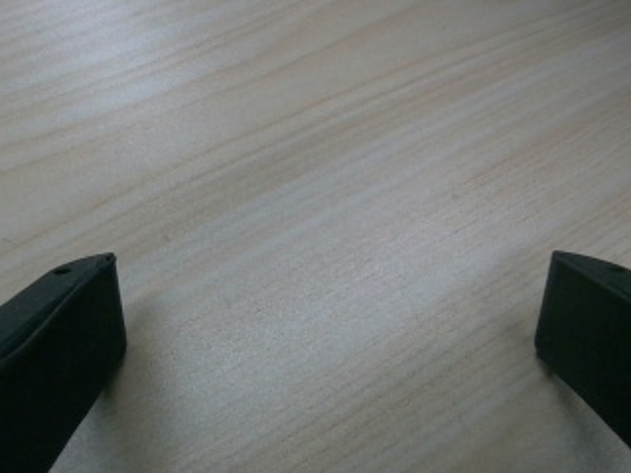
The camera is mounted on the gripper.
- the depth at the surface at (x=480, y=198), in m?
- 0.120 meters.
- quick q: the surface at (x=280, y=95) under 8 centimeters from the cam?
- no
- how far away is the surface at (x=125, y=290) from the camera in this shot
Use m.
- That's 0.102 meters.
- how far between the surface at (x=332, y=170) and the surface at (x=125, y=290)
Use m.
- It comes to 0.063 meters.
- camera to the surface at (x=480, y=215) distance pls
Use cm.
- Maybe 11.7 centimeters.
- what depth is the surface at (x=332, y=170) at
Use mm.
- About 121 millimeters.
